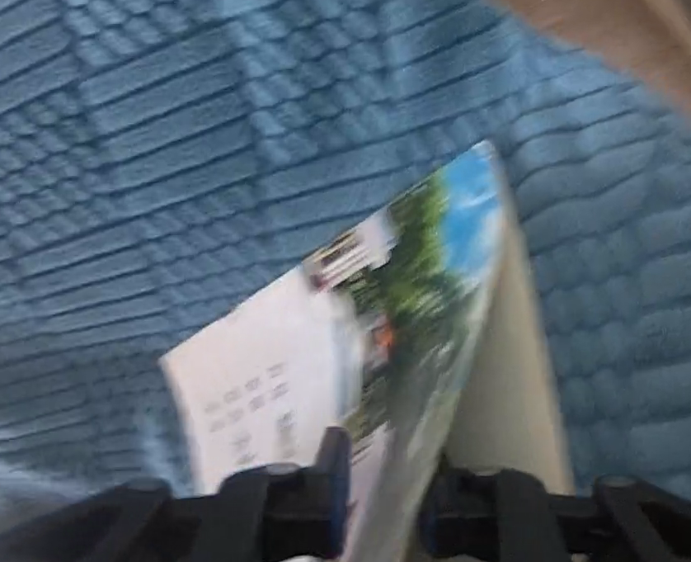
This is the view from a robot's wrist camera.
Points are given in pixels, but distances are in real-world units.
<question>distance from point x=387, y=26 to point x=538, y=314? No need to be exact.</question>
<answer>11 centimetres</answer>
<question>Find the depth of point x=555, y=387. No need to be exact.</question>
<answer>14 centimetres</answer>
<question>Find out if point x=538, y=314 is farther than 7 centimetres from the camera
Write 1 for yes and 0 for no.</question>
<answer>1</answer>
